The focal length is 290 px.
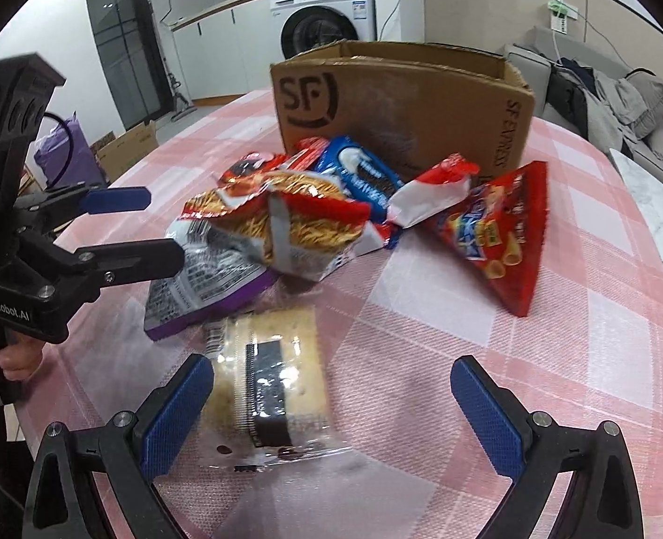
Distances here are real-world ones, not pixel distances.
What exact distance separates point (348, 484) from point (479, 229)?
146 mm

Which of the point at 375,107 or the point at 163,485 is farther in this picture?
the point at 375,107

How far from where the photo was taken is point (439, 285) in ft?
0.55

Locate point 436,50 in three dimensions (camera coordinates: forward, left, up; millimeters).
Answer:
(247, -122, 256)

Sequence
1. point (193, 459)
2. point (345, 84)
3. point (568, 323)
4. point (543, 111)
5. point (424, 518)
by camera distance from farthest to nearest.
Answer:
point (543, 111) > point (345, 84) > point (568, 323) > point (193, 459) > point (424, 518)

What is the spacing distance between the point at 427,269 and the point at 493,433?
0.12 m

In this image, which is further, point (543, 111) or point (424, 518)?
point (543, 111)

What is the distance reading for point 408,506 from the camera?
0.09m

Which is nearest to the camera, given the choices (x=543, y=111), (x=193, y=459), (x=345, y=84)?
(x=193, y=459)

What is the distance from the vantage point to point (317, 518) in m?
0.09

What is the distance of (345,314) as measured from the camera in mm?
161

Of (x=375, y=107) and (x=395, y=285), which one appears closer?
(x=395, y=285)

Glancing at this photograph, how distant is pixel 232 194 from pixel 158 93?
3.13 metres

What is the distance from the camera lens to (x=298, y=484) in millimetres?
104

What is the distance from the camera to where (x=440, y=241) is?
0.19 m

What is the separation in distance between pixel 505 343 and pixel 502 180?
3.64 inches

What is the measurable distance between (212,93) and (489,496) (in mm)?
3085

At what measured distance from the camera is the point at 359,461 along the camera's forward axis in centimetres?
11.0

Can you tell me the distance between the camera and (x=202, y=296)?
4.89 inches

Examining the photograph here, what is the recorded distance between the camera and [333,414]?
0.12m

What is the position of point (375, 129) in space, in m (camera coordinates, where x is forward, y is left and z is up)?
(0.208, -0.035, 0.111)

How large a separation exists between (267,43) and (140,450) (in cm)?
236.5

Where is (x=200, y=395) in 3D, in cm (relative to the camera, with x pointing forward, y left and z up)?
(9.0, 4.8, -4.6)
